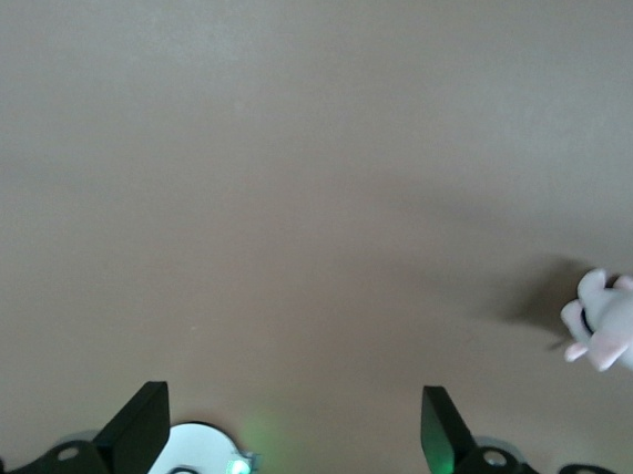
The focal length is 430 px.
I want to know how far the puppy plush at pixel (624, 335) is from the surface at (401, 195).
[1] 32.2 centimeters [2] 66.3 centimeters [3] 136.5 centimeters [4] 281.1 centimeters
1
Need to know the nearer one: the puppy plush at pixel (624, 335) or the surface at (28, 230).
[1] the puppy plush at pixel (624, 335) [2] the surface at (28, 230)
1
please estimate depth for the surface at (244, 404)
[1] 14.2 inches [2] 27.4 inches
2
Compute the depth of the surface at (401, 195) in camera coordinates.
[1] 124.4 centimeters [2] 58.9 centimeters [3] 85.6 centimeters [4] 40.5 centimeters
2
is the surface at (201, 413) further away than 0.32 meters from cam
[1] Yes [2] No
1
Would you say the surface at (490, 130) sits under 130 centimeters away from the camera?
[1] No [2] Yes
2
